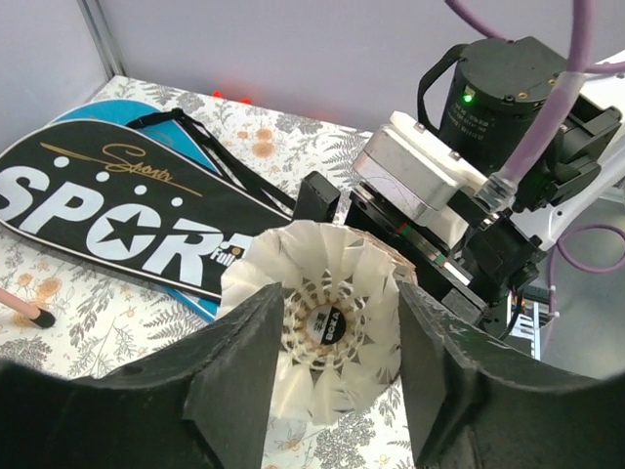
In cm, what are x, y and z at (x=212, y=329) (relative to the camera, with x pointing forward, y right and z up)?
(9.9, -2.3, -2.2)

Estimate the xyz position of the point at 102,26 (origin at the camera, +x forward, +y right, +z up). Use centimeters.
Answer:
(81.7, -39.5, 39.1)

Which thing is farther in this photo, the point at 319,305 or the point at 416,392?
the point at 319,305

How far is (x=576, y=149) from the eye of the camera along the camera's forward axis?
271mm

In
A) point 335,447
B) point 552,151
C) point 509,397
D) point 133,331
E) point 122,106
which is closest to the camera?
point 509,397

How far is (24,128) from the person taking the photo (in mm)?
737

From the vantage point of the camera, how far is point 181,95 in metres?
0.851

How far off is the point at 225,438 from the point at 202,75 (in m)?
0.868

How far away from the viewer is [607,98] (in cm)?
29.3

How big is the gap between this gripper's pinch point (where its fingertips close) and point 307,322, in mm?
18

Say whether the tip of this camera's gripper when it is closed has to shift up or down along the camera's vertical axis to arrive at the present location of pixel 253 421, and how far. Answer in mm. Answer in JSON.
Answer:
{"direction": "down", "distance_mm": 27}

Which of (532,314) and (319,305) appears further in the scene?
(532,314)

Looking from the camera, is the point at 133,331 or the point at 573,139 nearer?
the point at 573,139

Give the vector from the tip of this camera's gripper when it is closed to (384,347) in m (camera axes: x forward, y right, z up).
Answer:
(-0.005, 0.017, -0.019)

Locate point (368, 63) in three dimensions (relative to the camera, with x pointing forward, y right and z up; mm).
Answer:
(721, 98, 296)

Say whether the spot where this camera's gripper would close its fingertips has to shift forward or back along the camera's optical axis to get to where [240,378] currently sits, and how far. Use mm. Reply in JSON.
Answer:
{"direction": "back", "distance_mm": 55}

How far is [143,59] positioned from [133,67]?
37 millimetres

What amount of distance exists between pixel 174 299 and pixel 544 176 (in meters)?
0.481

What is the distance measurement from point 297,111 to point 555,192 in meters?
0.638

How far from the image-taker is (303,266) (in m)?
0.153

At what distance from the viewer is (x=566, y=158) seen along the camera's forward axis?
27.3 cm

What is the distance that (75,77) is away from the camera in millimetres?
812

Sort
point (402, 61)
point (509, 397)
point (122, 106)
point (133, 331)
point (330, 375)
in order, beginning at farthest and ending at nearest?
point (122, 106)
point (402, 61)
point (133, 331)
point (330, 375)
point (509, 397)

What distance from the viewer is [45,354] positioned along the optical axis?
538mm

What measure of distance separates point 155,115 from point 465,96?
26.07 inches

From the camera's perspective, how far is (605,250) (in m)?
0.647

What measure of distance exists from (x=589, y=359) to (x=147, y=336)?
0.589 metres
